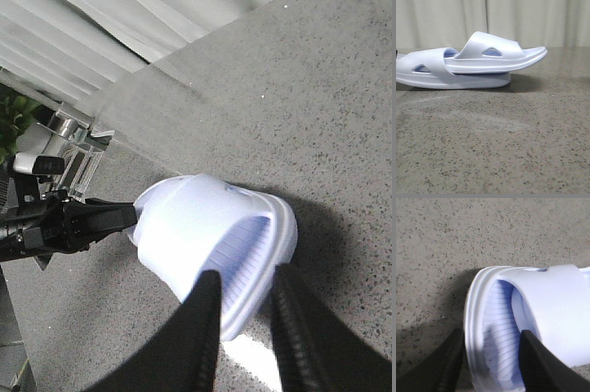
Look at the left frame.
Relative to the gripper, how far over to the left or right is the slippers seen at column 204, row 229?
left 2.8 cm
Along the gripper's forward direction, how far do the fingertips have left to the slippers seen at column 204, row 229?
14.8 cm
